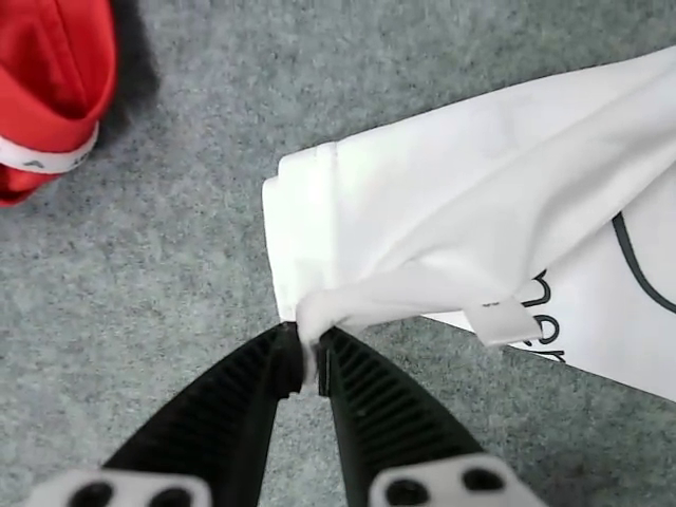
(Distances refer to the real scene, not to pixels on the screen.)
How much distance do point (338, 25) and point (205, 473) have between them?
0.133 metres

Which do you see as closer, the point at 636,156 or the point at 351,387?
the point at 351,387

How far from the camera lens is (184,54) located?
0.159 m

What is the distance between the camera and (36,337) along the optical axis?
0.189m

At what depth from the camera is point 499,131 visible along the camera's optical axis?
0.146m

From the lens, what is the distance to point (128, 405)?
7.64 inches

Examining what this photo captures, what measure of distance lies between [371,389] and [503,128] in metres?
0.090

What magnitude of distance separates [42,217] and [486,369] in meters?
0.173

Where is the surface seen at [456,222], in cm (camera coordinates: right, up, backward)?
(4.0, 0.8, -14.7)

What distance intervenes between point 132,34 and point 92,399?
5.49 inches

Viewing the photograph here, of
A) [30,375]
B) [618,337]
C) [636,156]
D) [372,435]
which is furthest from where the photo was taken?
[30,375]

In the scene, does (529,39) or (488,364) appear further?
(488,364)

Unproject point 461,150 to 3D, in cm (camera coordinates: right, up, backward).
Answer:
(4.1, 3.0, -14.8)

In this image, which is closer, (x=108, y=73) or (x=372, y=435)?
(x=372, y=435)

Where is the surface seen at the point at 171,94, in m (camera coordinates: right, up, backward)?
(-0.052, 0.052, -0.163)

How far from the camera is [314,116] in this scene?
0.160 metres

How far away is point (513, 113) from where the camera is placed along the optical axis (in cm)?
14.5

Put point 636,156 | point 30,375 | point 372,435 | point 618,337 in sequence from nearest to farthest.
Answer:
point 372,435 → point 636,156 → point 618,337 → point 30,375

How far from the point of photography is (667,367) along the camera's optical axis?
167 mm

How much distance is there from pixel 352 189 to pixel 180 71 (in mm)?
70

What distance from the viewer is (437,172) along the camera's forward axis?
150mm

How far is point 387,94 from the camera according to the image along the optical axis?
0.515 ft

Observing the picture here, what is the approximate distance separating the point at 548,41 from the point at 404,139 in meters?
0.054
